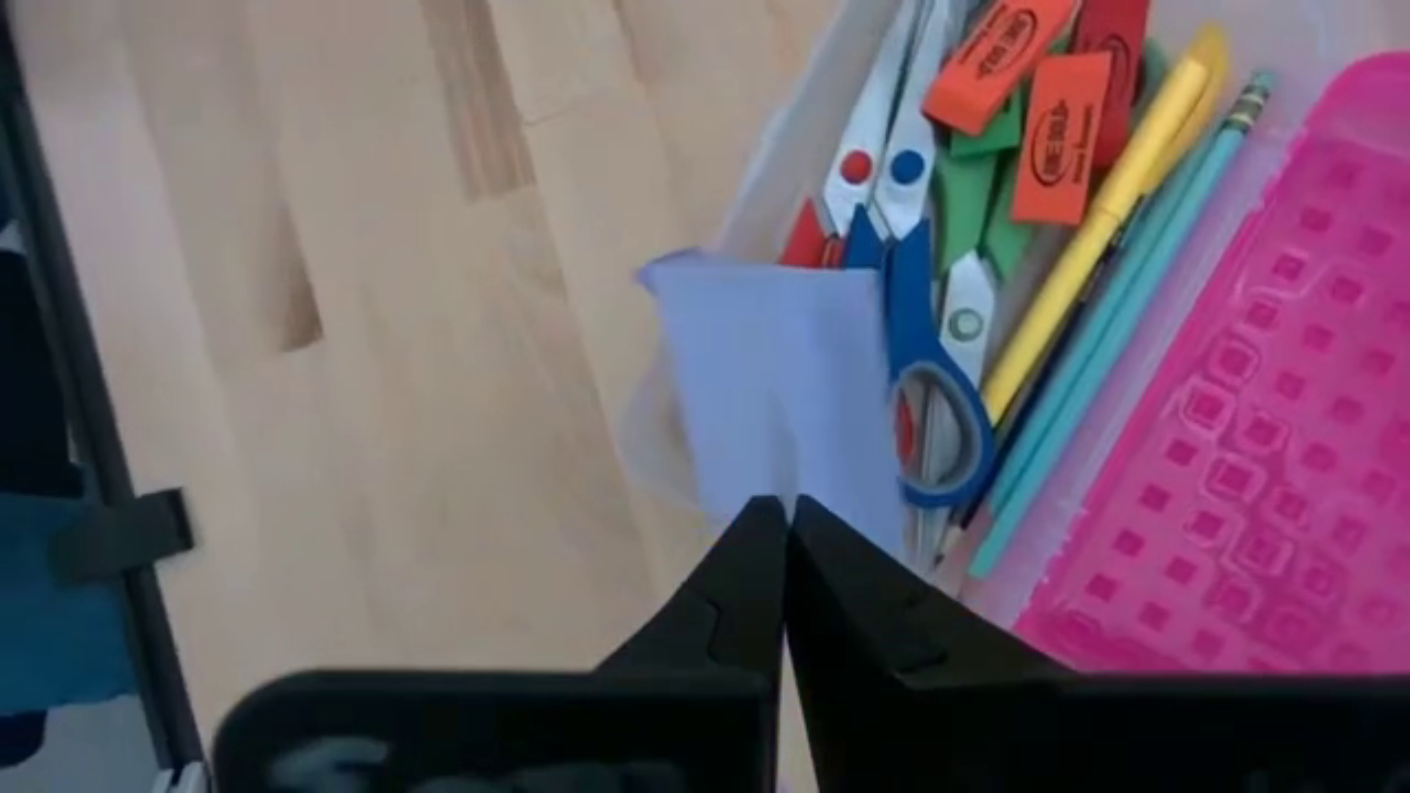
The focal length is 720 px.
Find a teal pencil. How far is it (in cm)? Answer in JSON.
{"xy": [1109, 329], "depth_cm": 22.1}
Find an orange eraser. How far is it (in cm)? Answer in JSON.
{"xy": [1069, 80], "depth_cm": 21.0}
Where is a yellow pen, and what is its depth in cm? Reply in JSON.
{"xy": [1181, 109], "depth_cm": 21.2}
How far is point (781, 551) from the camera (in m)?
0.09
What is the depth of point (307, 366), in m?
0.27
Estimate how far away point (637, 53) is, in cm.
25.2
